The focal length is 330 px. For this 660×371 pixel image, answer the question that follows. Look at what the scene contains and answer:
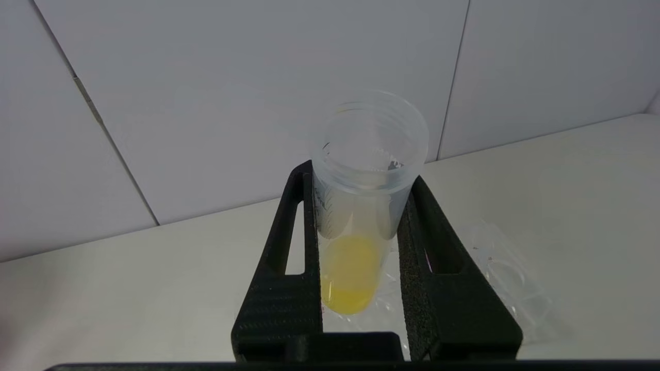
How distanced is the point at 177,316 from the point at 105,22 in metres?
0.278

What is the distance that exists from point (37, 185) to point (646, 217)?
0.693 m

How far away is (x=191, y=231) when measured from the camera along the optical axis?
16.36 inches

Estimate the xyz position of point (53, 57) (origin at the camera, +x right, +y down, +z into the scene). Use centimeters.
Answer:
(-23.6, -10.8, 28.5)

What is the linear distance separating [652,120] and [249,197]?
663 mm

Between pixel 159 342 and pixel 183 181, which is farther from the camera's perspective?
pixel 183 181

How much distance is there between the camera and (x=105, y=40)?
28.8cm

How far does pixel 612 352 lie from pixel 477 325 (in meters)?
0.333

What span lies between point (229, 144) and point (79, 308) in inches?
9.13

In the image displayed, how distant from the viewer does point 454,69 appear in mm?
407

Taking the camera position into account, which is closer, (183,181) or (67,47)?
(67,47)

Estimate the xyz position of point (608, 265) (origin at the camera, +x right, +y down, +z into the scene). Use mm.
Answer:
(299, 87, 350)

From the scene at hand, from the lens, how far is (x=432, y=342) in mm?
67

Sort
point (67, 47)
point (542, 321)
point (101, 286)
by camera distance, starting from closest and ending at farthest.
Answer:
1. point (67, 47)
2. point (542, 321)
3. point (101, 286)

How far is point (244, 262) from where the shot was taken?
0.378m

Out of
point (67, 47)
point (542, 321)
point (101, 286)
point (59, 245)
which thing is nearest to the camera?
point (67, 47)

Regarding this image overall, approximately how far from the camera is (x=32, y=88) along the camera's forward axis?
294 mm

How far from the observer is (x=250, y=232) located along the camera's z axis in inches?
16.16

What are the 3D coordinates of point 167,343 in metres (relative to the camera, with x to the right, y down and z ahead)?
(-0.150, 0.152, 0.312)

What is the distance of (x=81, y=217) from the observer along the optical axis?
15.29 inches

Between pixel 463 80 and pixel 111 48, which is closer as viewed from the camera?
pixel 111 48

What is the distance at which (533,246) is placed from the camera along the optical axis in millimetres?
372

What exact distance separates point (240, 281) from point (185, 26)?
258 mm
